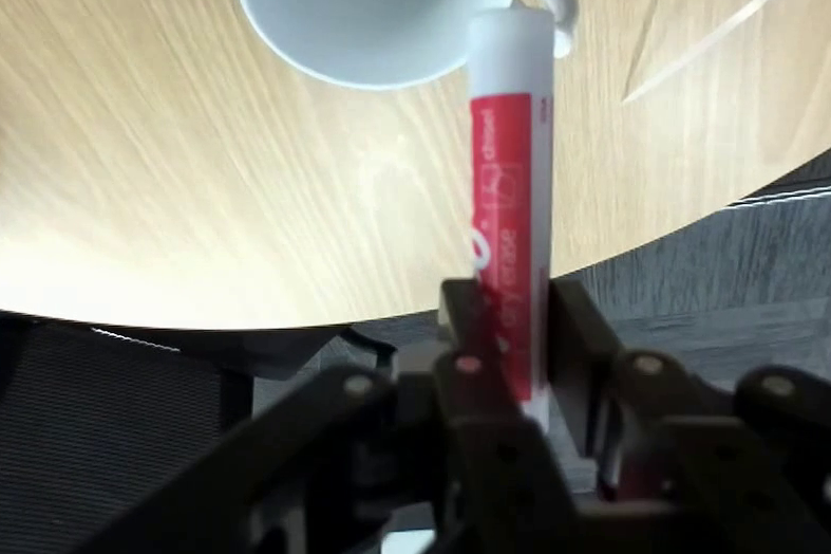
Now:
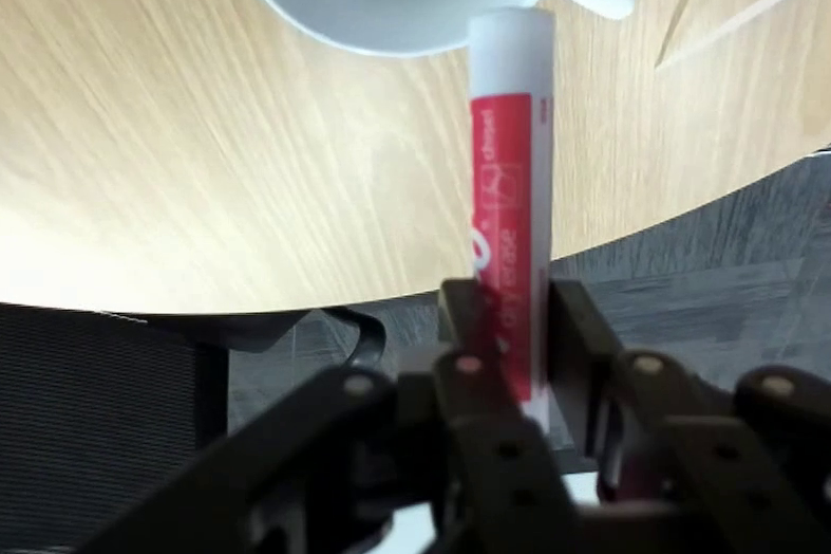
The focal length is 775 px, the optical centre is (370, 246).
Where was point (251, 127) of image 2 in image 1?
[266, 155]
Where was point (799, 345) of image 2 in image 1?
hidden
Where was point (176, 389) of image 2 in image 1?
[203, 415]
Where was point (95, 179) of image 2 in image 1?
[130, 202]
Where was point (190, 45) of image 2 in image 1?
[213, 84]
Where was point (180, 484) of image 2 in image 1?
on the gripper
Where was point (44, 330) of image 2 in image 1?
[80, 356]
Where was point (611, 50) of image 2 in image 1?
[581, 86]
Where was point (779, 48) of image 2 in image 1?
[732, 83]
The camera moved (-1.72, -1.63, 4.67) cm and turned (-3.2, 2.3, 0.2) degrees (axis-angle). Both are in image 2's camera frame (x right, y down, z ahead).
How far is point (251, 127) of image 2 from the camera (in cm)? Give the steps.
Match in image 1: (266, 155)
Lens distortion: small
Corrected for the turn = (266, 155) rotated by (3.2, -2.3, -0.2) degrees = (233, 110)
Disparity in x = 233 - 251 = -18 px
Pixels from centre = 233 - 370 = -137 px
Depth = (focal length × move right - pixels from centre × move ahead) / disparity = (775 × (-1.72) - (-137) × 4.67) / (-18) = (-1333 - (-639.79)) / (-18) = -693.21 / (-18) = 38.5 cm
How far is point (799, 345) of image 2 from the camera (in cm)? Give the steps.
Match in image 1: hidden, so can't triangulate
Depth by eye ≈ 226.2 cm
